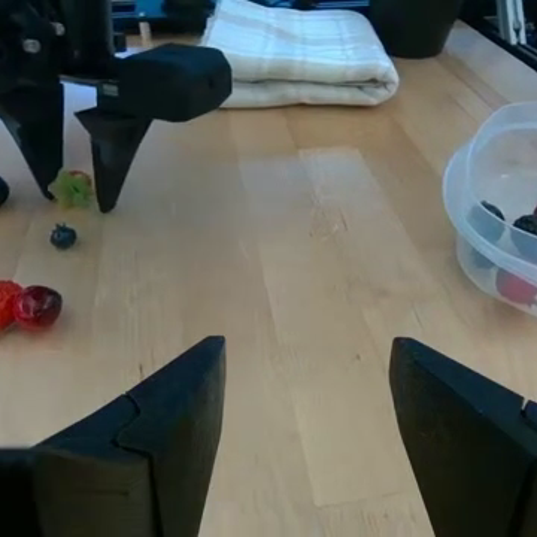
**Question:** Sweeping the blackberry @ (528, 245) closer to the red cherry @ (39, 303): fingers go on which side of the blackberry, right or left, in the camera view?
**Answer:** Right.

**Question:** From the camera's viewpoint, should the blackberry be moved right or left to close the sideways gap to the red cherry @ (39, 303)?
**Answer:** Left.

